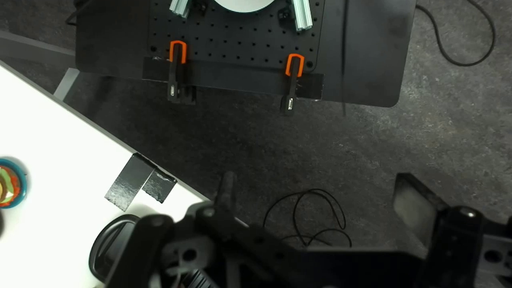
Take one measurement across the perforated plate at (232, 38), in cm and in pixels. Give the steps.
Physical size ≈ 30.2 cm
Opposite edges: (149, 23), (319, 36)
Size in the image = √((319 - 149)² + (36 - 23)²) = 170 px
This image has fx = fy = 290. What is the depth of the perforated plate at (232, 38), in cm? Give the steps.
Depth = focal length · physical size / size in the image = 290 · 30.2 / 170 = 51.5 cm
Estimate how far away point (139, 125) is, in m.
1.36
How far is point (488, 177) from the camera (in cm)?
130.0
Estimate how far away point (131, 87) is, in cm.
134.2
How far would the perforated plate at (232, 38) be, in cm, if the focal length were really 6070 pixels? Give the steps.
Depth = focal length · physical size / size in the image = 6070 · 30.2 / 170 = 1078.3 cm
